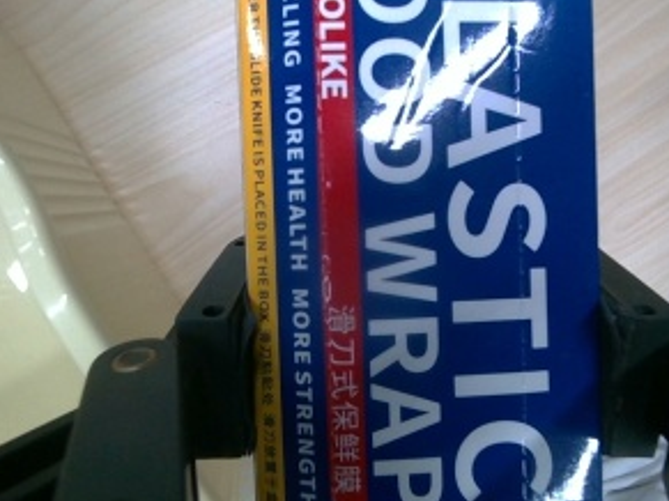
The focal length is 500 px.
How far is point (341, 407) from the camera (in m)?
0.08
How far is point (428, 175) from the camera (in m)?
0.08
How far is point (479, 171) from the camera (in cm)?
7.9
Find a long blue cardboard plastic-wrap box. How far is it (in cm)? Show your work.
Location: (417, 122)
Edge pixels: (246, 237), (595, 228)
Apparent size = √((595 - 246)² + (237 - 228)²) = 349 px
Real size ≈ 5.6 cm
Distance from the camera = focal length · real size / apparent size = 500 · 5.6 / 349 = 8.0 cm
